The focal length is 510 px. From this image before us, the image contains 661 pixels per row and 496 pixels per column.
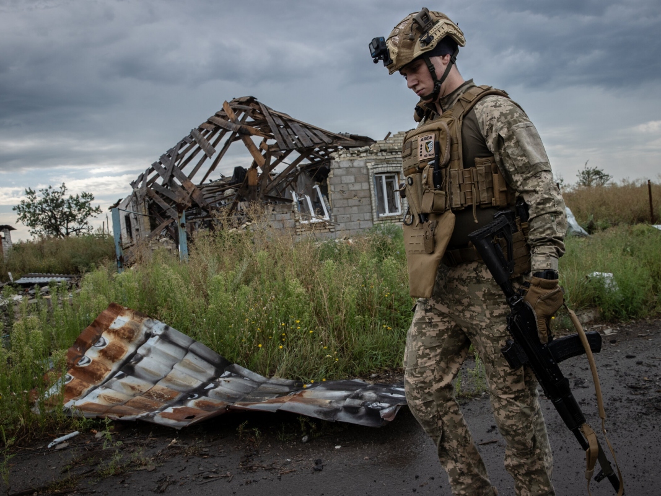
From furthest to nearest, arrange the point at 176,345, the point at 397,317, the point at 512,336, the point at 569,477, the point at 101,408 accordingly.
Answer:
the point at 397,317 > the point at 176,345 > the point at 101,408 > the point at 569,477 > the point at 512,336

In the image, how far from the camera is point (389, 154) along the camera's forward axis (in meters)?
15.9

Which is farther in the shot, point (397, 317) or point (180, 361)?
point (397, 317)

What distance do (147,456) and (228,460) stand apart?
1.71ft

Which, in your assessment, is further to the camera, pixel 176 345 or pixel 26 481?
pixel 176 345

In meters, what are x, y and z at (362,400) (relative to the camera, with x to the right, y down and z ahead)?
(0.22, 1.06, 3.55)

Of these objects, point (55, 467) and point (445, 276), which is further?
point (55, 467)

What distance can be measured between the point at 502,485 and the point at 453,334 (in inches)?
38.2

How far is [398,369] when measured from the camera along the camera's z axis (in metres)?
4.63

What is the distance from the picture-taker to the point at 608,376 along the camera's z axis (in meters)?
4.27

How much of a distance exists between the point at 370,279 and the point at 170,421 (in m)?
2.86

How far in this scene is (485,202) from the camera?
2.13 m

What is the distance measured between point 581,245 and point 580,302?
2.36 m

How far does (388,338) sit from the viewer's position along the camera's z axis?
193 inches

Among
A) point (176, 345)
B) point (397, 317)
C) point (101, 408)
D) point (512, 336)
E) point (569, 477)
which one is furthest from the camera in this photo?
point (397, 317)

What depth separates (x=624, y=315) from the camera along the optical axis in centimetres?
607

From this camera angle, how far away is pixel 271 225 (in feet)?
24.2

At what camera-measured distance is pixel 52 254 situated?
17.0m

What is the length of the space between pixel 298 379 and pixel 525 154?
299 centimetres

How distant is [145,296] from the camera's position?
5.73m

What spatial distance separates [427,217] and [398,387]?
6.57 ft

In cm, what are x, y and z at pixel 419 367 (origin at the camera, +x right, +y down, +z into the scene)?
(39, 52, 222)

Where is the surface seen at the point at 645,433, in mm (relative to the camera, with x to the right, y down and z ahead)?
(1943, 1142, 3134)
